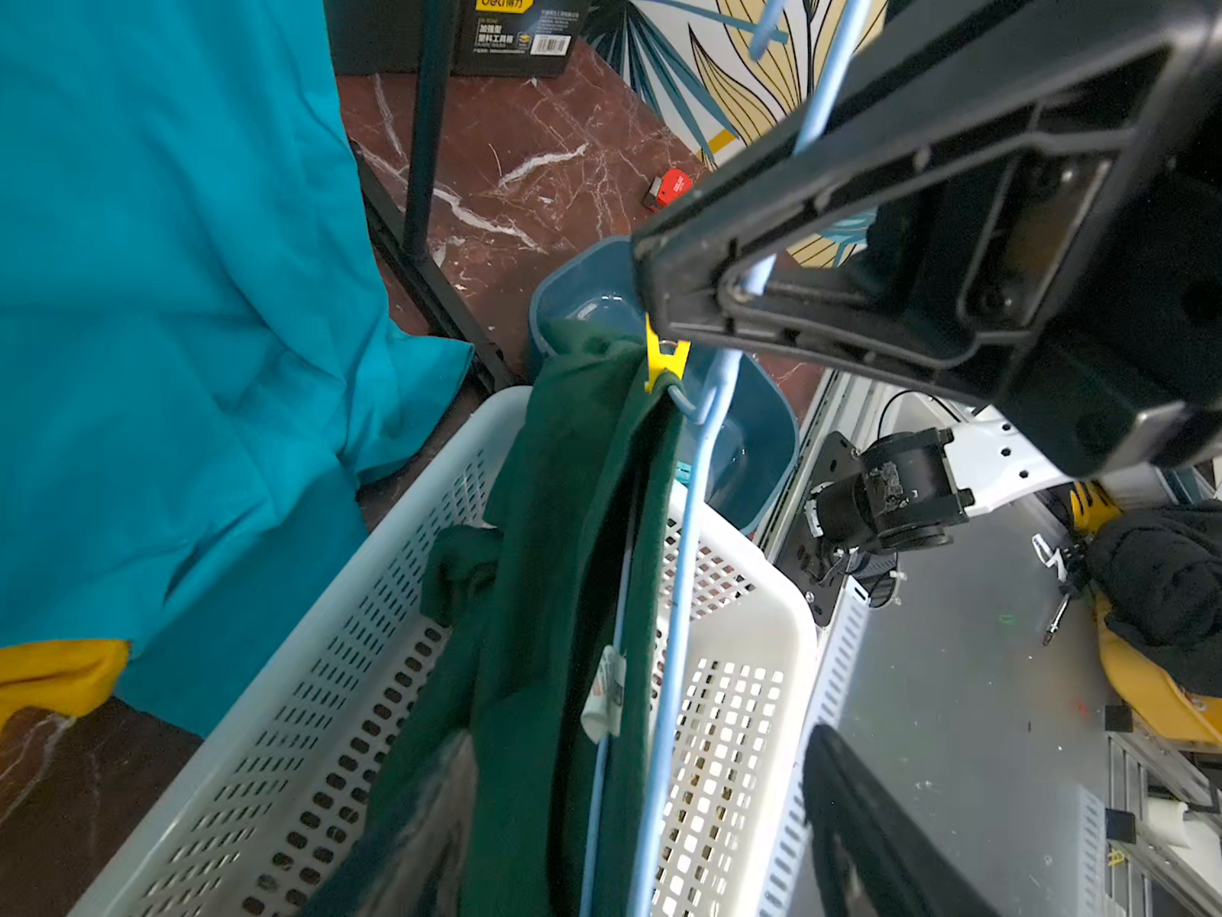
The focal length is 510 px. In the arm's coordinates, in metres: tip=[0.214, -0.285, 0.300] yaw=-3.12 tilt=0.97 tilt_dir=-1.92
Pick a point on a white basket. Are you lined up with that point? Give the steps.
White basket: at (247, 832)
Going straight down, the gripper lands at: (454, 714)
Offset right in the image: about -0.084 m
Offset up in the image: about -0.049 m
Image right, in the arm's axes = (cos(yaw), sin(yaw)) = (cos(-3.12), sin(-3.12)) = (-1.000, -0.022)
Image up, in the arm's axes = (-sin(yaw), cos(yaw)) = (0.022, -1.000)
Move = offset right * image right + offset up * image up = -0.084 * (-1.000, -0.022) + (-0.049) * (0.022, -1.000) = (0.083, 0.051) m
Target = tip + move = (0.214, -0.285) + (0.083, 0.051) = (0.297, -0.234) m
Length of the move = sqrt(0.083^2 + 0.051^2) = 0.097 m
Lined up (within 0.02 m)? 0.097 >= 0.02, so no
